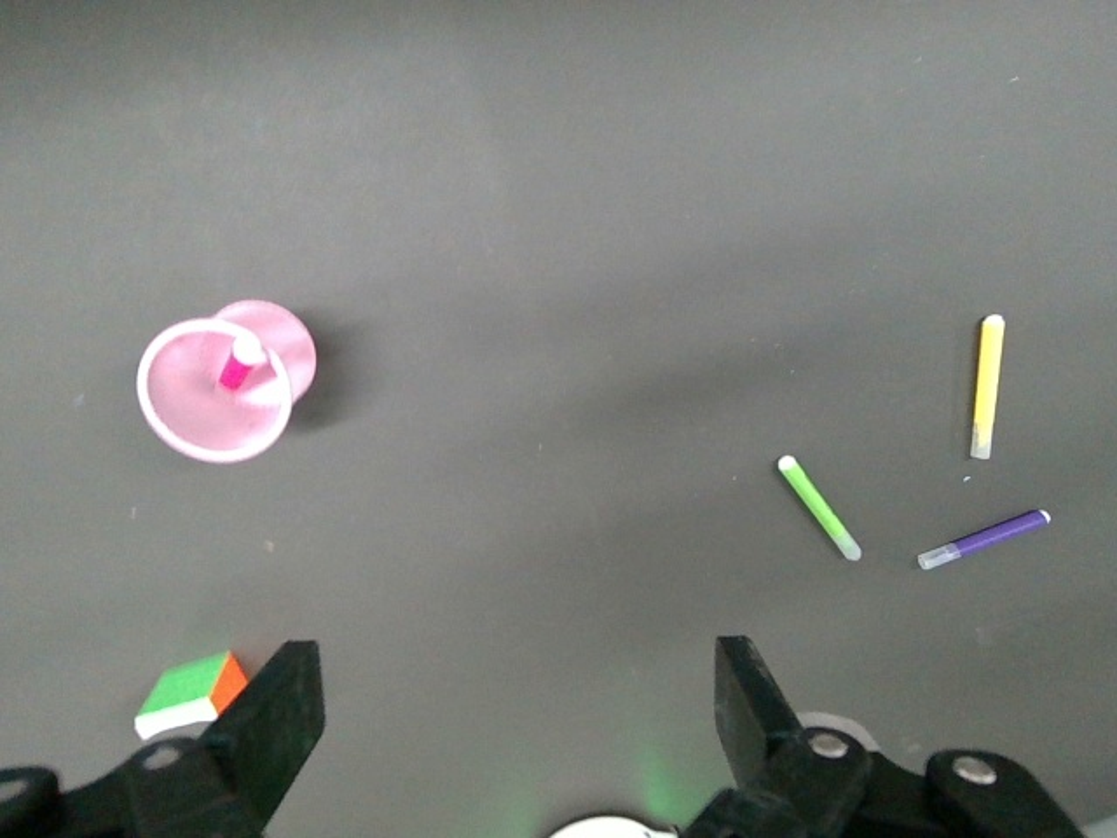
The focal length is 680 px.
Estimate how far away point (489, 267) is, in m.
0.503
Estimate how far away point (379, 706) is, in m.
0.614
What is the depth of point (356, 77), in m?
0.451
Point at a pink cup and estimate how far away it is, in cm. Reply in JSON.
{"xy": [222, 376], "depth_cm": 48.1}
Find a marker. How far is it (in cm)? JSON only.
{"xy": [789, 467], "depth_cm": 58.3}
